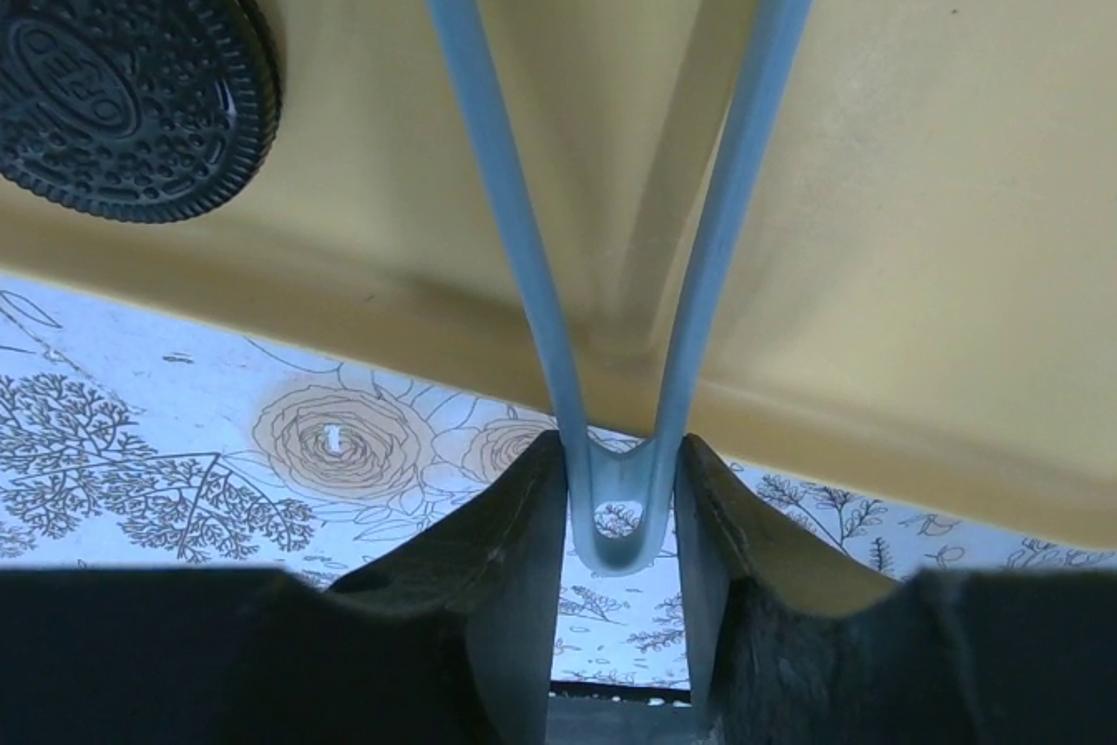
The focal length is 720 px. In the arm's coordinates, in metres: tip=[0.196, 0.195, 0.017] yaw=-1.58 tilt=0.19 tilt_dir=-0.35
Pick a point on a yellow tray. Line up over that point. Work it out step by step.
Yellow tray: pixel (993, 281)
Going straight down, the gripper lands at: (619, 431)
Offset right in the image ~ 0.076 m
Offset up in the image ~ 0.029 m
Image right, in the arm's axes = (cos(yaw), sin(yaw)) = (cos(-1.58), sin(-1.58)) = (-0.009, -1.000)
Image up, in the arm's axes = (-sin(yaw), cos(yaw)) = (1.000, -0.009)
Move = offset right * image right + offset up * image up = 0.076 * (-0.009, -1.000) + 0.029 * (1.000, -0.009) = (0.028, -0.076) m
New position = tip + move = (0.196, 0.195) + (0.028, -0.076) = (0.224, 0.119) m
Length of the move = sqrt(0.028**2 + (-0.076)**2) = 0.081 m
Lined up before moving (within 0.02 m)? 0.081 >= 0.02, so no
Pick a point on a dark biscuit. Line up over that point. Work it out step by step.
Dark biscuit: pixel (88, 73)
Going straight down, the gripper lands at: (619, 431)
Offset right in the image ~ -0.069 m
Offset up in the image ~ 0.079 m
Image right, in the arm's axes = (cos(yaw), sin(yaw)) = (cos(-1.58), sin(-1.58)) = (-0.009, -1.000)
Image up, in the arm's axes = (-sin(yaw), cos(yaw)) = (1.000, -0.009)
Move = offset right * image right + offset up * image up = -0.069 * (-0.009, -1.000) + 0.079 * (1.000, -0.009) = (0.080, 0.068) m
New position = tip + move = (0.196, 0.195) + (0.080, 0.068) = (0.276, 0.263) m
Length of the move = sqrt(0.080**2 + 0.068**2) = 0.105 m
Lined up before moving (within 0.02 m)? 0.105 >= 0.02, so no
